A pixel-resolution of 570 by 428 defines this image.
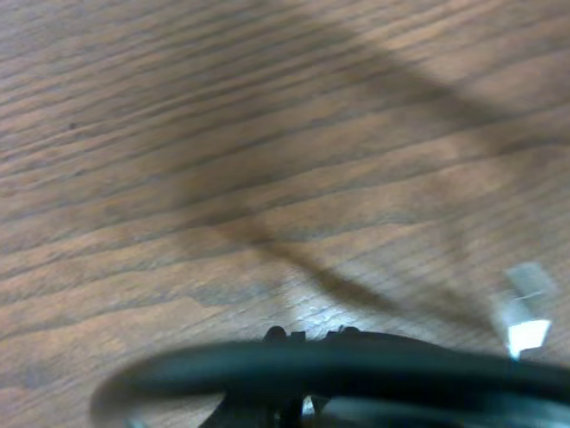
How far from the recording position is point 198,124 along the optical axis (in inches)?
6.72

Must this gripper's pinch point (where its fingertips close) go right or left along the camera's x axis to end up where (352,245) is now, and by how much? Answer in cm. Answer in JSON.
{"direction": "right", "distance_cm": 2.3}

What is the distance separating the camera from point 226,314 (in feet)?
0.551

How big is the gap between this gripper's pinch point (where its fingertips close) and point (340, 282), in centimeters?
7.4

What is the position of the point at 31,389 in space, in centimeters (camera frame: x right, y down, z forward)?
(-10.6, 7.4, 16.9)

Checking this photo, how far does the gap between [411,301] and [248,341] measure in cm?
7.3

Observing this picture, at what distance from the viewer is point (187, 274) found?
169mm

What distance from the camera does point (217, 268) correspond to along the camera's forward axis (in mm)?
169

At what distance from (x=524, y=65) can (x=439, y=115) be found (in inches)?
1.85

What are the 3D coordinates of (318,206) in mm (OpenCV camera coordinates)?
(15, -3, 168)

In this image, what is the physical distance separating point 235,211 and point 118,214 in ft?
0.164

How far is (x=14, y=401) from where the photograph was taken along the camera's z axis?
169mm

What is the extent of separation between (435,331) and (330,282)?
0.051 meters

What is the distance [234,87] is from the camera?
0.171m

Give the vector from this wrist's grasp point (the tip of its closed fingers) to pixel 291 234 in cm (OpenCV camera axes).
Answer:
(-0.3, -2.5, 7.3)

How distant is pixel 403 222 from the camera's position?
0.549 feet

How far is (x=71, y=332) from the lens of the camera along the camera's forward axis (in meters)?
0.169

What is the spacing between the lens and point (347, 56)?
0.170 meters

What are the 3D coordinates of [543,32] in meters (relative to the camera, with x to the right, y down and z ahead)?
(0.120, -0.084, 0.168)

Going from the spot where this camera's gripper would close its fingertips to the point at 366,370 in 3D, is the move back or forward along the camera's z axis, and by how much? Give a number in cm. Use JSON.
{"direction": "back", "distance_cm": 2.4}

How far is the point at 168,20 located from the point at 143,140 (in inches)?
2.12

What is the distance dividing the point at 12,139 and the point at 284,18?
5.04 inches
